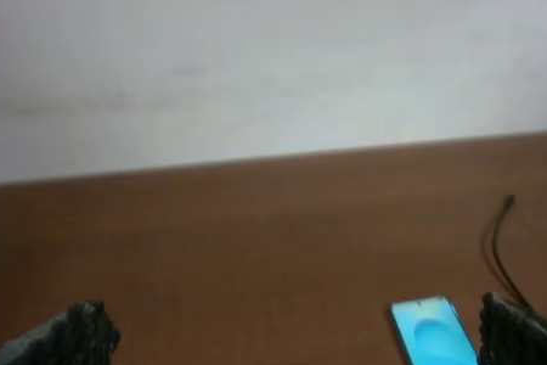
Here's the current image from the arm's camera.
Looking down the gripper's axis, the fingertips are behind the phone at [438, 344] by 22.1 cm.
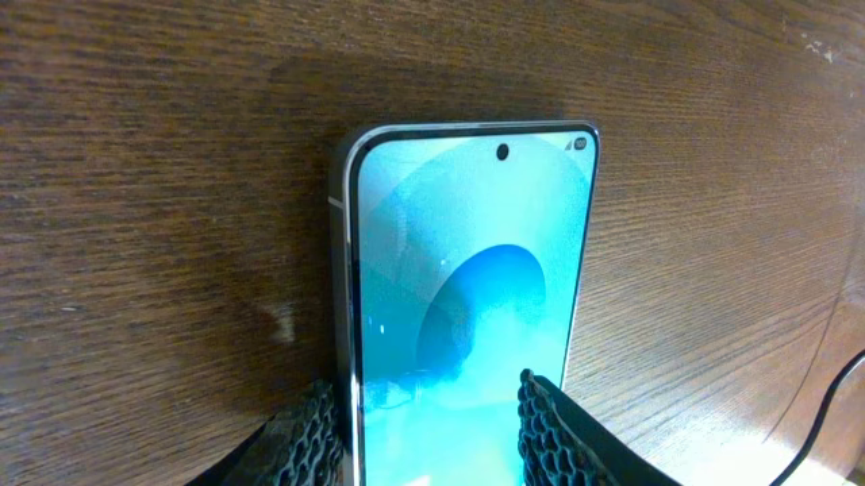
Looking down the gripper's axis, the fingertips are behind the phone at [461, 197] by 1.3 cm.
